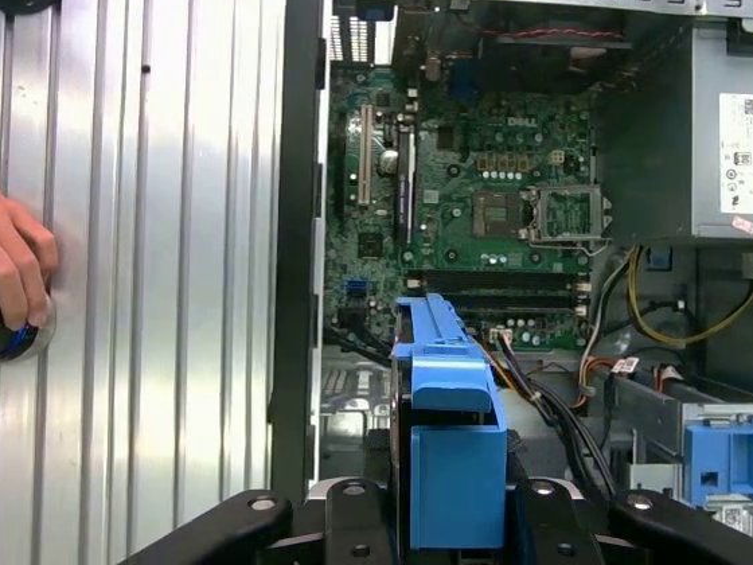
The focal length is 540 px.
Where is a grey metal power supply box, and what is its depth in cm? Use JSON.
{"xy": [705, 148], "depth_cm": 34.1}
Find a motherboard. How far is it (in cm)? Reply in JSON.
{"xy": [465, 201], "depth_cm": 47.4}
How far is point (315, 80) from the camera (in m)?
0.313
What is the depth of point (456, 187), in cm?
47.4
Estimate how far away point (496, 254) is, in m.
0.473
